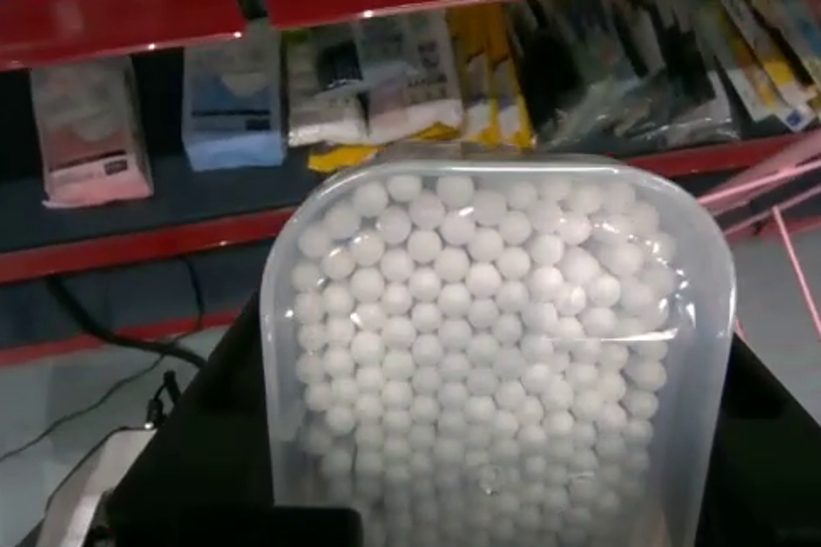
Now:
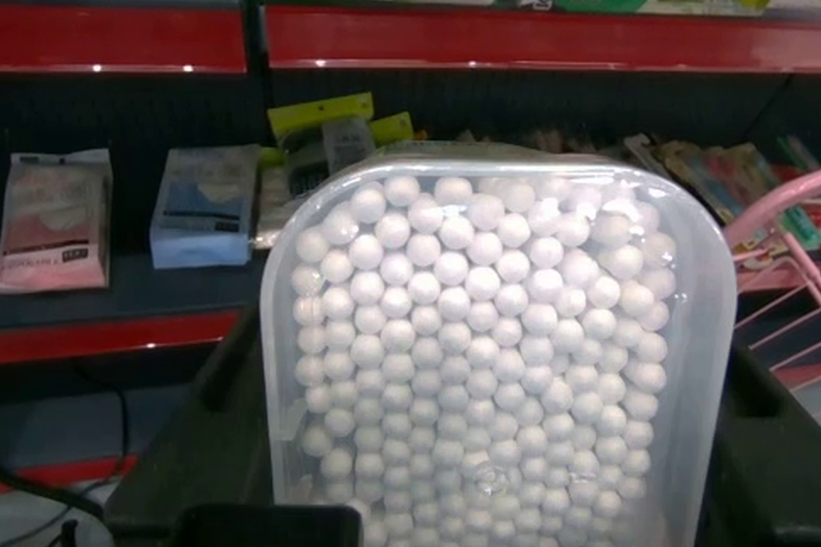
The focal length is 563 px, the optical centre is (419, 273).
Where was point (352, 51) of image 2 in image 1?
[365, 1]
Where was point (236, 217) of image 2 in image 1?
[265, 112]
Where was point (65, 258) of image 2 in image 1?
[107, 171]
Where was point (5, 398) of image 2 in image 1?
[89, 270]
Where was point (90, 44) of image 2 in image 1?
[73, 31]
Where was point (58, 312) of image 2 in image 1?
[114, 222]
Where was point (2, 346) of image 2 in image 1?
[73, 254]
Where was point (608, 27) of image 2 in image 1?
out of view
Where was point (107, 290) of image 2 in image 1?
[154, 197]
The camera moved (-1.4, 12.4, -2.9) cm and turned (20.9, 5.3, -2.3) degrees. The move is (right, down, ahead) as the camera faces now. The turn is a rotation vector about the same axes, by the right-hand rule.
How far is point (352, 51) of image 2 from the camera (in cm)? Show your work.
In image 1: (365, 1)
Lens distortion: small
Corrected for the turn = (365, 1) rotated by (-20.9, -5.3, 2.3) degrees = (325, 221)
Shift in y = 221 - 51 = 170 px
Pixels from centre = 221 - 273 = -52 px
Depth = (focal length · move down - pixels from centre · move ahead) / shift = (563 · 12.4 - (-52) · (-2.9)) / 170 = (6981.2 - 150.8) / 170 = 6830.4 / 170 = 40.2 cm
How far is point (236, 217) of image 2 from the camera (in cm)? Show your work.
In image 1: (265, 112)
Lens distortion: small
Corrected for the turn = (265, 112) rotated by (-20.9, -5.3, 2.3) degrees = (216, 313)
Shift in y = 313 - 217 = 96 px
Pixels from centre = 313 - 273 = 40 px
Depth = (focal length · move down - pixels from centre · move ahead) / shift = (563 · 12.4 - 40 · (-2.9)) / 96 = (6981.2 - (-116)) / 96 = 7097.2 / 96 = 73.9 cm
